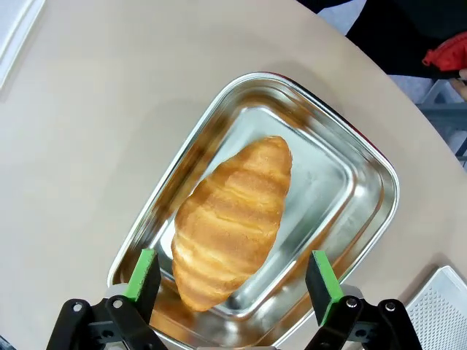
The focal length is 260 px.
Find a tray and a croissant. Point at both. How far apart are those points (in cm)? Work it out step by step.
Tray: pixel (343, 197), depth: about 18.8 cm
Croissant: pixel (228, 222), depth: about 15.7 cm
Offset across the image: about 8.7 cm
Depth offset = 18.8 - 15.7 = 3.1 cm
Distance = sqrt(offset across the image^2 + depth offset^2) = sqrt(8.7^2 + 3.1^2) = 9.2 cm
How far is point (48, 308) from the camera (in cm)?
23.1
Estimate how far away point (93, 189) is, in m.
0.199
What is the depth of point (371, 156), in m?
0.139
